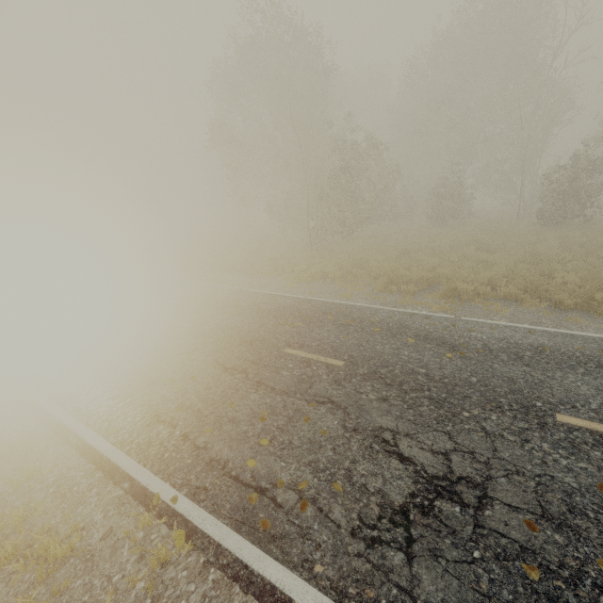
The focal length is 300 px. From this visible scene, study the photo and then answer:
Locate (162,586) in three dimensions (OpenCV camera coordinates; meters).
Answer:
(-1.46, 3.00, 3.17)

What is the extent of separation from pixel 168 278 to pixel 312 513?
45.9 ft

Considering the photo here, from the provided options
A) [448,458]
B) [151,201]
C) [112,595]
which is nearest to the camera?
[112,595]

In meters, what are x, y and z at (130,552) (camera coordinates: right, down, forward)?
(-1.99, 2.92, 3.51)

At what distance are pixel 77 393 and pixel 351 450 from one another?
5.78 metres

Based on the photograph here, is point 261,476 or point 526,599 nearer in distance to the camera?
point 526,599

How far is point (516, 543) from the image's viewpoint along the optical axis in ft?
10.1

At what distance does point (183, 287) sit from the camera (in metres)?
13.1

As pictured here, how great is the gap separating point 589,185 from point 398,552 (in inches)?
924

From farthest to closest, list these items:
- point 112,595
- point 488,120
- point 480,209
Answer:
1. point 480,209
2. point 488,120
3. point 112,595

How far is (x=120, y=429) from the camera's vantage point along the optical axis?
17.1 ft

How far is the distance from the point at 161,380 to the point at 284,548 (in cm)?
433

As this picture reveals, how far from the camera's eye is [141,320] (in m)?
9.65

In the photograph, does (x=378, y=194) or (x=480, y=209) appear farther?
(x=480, y=209)

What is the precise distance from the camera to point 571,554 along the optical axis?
296 cm

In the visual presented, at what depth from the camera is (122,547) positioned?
3562 millimetres

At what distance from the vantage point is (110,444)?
16.2 ft

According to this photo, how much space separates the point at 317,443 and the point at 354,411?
2.88ft

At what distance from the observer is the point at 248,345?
295 inches

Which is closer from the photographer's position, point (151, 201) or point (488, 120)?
point (488, 120)

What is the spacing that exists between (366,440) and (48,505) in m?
4.53

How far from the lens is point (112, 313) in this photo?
10555 mm
